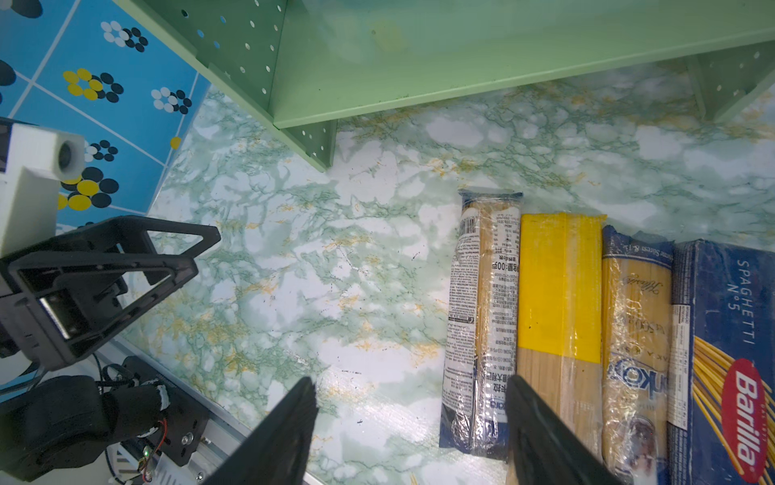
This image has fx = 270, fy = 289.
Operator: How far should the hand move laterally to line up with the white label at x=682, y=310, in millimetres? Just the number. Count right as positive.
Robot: 257
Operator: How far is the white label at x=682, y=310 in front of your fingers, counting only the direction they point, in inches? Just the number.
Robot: 5.3
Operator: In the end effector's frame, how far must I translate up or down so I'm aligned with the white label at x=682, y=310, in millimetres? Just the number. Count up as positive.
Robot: -81
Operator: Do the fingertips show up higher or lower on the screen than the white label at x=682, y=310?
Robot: lower
